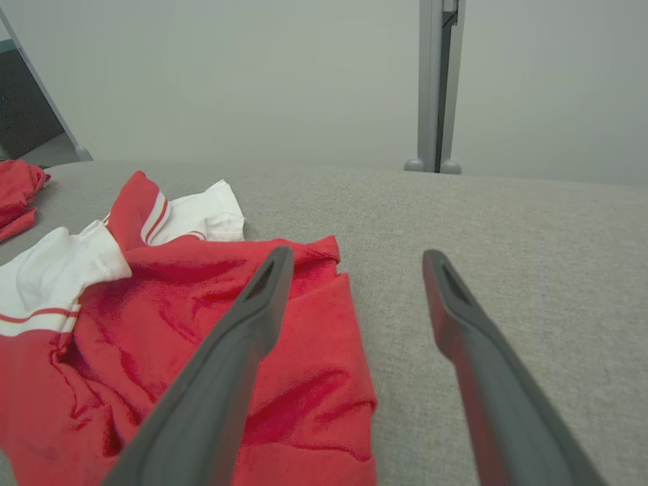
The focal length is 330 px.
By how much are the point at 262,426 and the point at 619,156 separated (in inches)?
25.22

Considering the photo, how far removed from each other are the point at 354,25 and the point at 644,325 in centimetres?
54.7

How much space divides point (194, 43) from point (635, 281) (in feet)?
2.49

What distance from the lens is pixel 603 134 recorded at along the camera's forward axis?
462 mm

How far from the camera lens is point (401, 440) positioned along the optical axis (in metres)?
0.14

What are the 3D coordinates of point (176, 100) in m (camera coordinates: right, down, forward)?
(-0.323, -0.314, 0.748)

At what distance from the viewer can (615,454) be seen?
4.81 inches

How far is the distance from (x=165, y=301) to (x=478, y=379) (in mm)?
200

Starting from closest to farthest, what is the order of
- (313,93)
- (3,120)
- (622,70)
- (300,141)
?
1. (622,70)
2. (313,93)
3. (300,141)
4. (3,120)

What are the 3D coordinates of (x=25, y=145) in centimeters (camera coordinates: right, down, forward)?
(-151.0, -49.6, 175.8)

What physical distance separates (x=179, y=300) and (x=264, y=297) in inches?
5.82

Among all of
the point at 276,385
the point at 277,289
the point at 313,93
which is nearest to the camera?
the point at 277,289

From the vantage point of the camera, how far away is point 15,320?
233mm

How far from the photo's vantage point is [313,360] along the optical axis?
0.461 feet

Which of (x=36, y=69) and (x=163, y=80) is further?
(x=36, y=69)

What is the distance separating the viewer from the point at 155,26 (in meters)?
0.65

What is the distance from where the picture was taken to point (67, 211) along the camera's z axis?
0.38m

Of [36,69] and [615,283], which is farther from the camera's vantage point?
[36,69]

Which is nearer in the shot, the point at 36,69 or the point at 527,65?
the point at 527,65

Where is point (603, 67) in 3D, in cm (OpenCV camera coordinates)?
(39.7, -25.3, 41.2)

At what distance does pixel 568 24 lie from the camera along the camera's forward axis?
0.40m

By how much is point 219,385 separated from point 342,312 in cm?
9.9

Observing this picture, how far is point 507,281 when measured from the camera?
20.1 cm
